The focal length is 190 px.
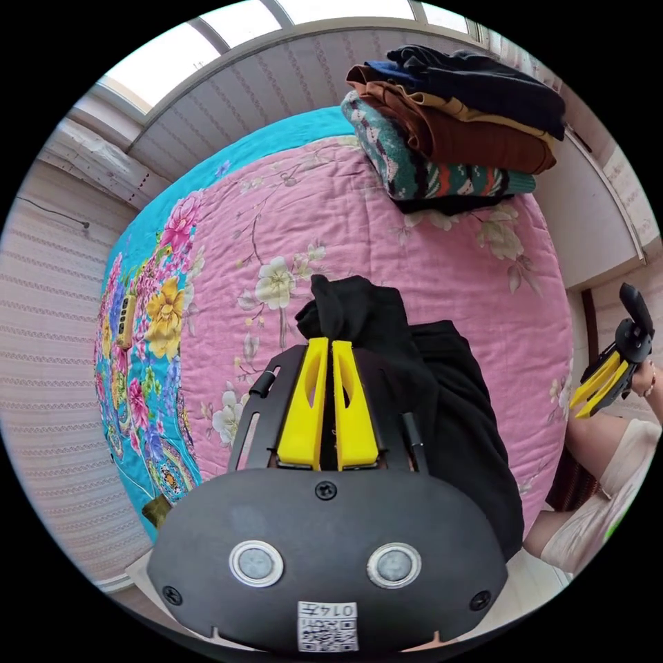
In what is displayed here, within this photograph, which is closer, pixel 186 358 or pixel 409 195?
pixel 409 195

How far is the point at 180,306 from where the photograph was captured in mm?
425

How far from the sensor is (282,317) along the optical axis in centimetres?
34.3

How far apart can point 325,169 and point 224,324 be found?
420 mm

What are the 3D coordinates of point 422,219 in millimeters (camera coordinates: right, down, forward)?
(163, -219, 297)

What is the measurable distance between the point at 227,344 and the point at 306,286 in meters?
0.205

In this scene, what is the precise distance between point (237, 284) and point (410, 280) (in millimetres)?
341

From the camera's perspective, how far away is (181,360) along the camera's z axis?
0.405 metres

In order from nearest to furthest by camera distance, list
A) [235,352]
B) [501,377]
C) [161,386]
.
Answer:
[501,377]
[235,352]
[161,386]

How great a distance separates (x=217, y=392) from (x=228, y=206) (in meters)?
0.482

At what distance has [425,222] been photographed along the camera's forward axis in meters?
0.295

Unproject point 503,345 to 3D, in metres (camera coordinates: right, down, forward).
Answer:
(0.284, 0.012, 0.250)

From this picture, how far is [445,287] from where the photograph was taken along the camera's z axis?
0.281 metres

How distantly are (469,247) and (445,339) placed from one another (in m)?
0.177

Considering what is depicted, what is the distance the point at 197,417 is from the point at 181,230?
23.34 inches

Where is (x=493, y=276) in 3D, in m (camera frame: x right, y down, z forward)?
(0.278, -0.107, 0.259)

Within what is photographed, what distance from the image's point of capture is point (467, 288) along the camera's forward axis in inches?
10.68

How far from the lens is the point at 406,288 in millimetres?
298

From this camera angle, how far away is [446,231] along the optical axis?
28.3 cm

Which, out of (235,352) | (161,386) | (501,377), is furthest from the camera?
(161,386)

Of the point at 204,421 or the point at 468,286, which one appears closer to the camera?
the point at 468,286

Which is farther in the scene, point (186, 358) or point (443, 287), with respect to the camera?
point (186, 358)

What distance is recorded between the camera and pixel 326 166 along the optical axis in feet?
1.141
